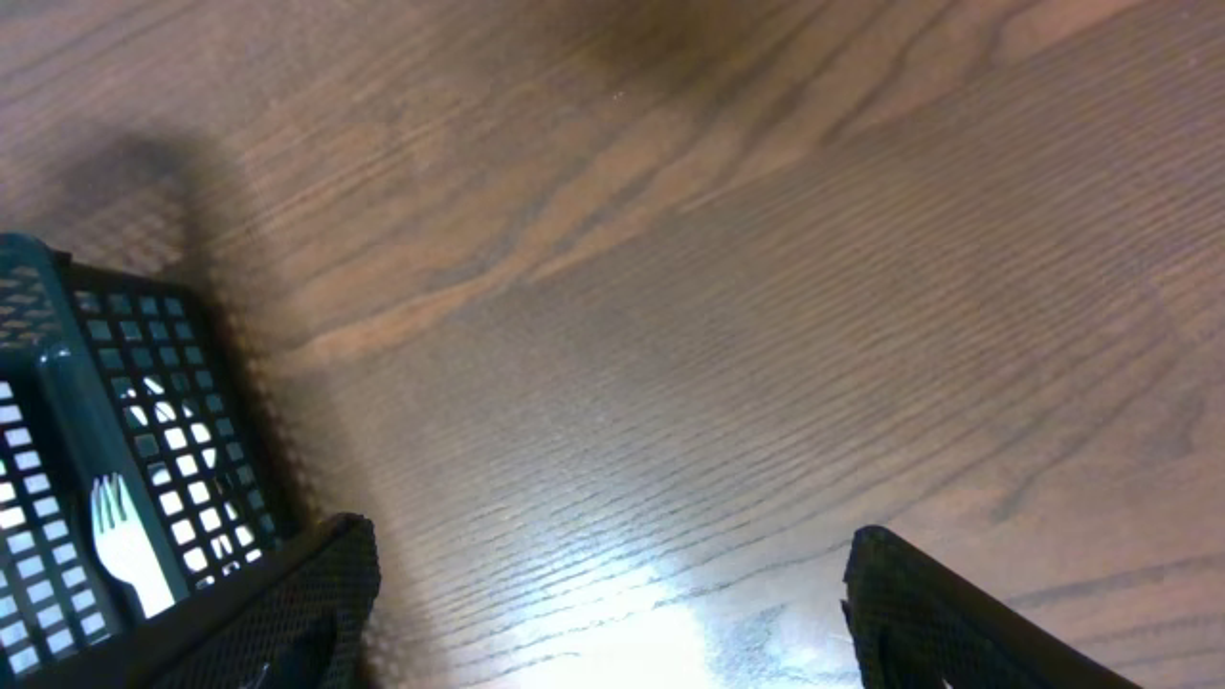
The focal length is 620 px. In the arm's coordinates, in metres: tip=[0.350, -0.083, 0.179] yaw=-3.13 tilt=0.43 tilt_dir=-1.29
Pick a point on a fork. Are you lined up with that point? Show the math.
Fork: pixel (121, 538)
Where the gripper would land: (659, 411)
Gap right in the image ≈ -0.263 m
Gap up in the image ≈ -0.066 m
Image right, in the arm's axes = (cos(yaw), sin(yaw)) = (cos(-3.13), sin(-3.13)) = (-1.000, -0.012)
Image up, in the arm's axes = (-sin(yaw), cos(yaw)) = (0.012, -1.000)
Move = gap right × image right + gap up × image up = -0.263 × (-1.000, -0.012) + (-0.066) × (0.012, -1.000) = (0.262, 0.069) m
Goal = tip + move = (0.350, -0.083) + (0.262, 0.069) = (0.612, -0.014) m
Distance to move = √(0.262² + 0.069²) = 0.271 m
Lined up (within 0.02 m)? 0.271 ≥ 0.02, so no
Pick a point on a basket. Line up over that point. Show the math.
Basket: pixel (121, 402)
Where the gripper would land: (659, 411)
Gap right in the image ≈ -0.202 m
Gap up in the image ≈ 0.008 m
Image right, in the arm's axes = (cos(yaw), sin(yaw)) = (cos(-3.13), sin(-3.13)) = (-1.000, -0.012)
Image up, in the arm's axes = (-sin(yaw), cos(yaw)) = (0.012, -1.000)
Move = gap right × image right + gap up × image up = -0.202 × (-1.000, -0.012) + 0.008 × (0.012, -1.000) = (0.202, -0.006) m
Goal = tip + move = (0.350, -0.083) + (0.202, -0.006) = (0.552, -0.089) m
Distance to move = √(0.202² + (-0.006)²) = 0.202 m
Lined up before the move (within 0.02 m)? 0.202 ≥ 0.02, so no
